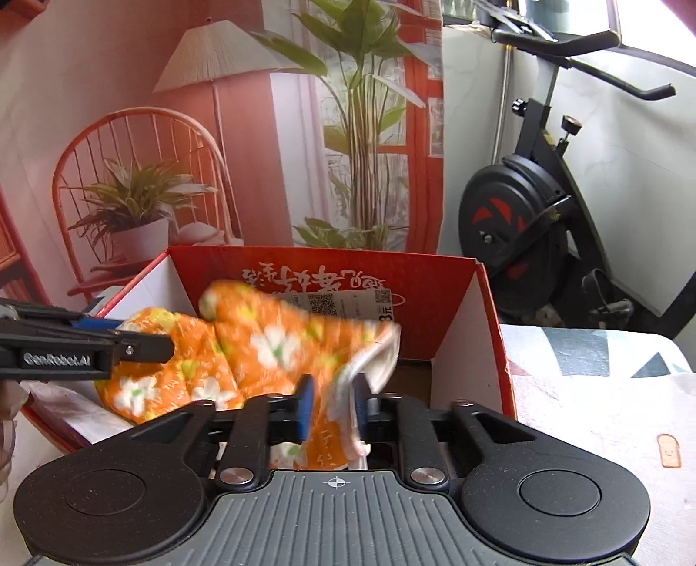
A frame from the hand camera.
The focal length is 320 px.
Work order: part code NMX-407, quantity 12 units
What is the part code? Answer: The part code is NMX-407.
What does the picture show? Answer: It shows robotic grippers handling an orange flowered cloth at an open red box.
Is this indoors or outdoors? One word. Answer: Indoors
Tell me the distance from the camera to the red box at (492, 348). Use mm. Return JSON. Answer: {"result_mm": 179}
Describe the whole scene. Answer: A black gripper reaches toward an orange floral cloth in an open red box with a white interior, while another gripper comes in from the left. Behind the box is a printed backdrop showing a lamp, a chair and potted plants. A black exercise bike stands on the right near a window.
